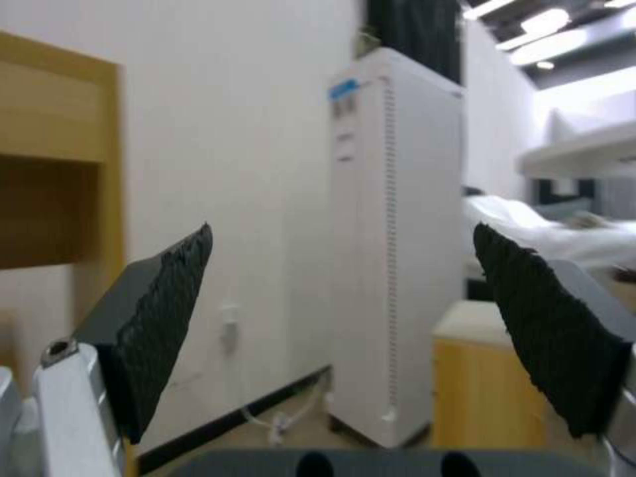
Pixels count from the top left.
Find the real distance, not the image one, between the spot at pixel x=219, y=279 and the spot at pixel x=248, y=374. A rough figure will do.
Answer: Just about 13 in.
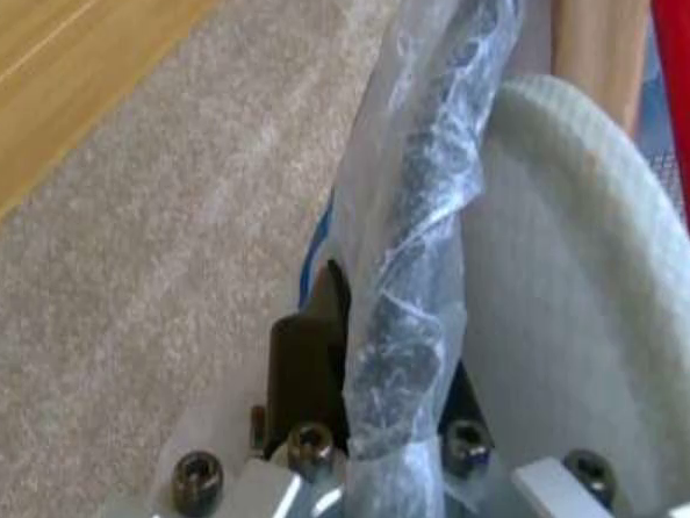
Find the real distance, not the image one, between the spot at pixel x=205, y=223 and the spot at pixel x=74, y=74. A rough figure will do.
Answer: Just about 5 in.
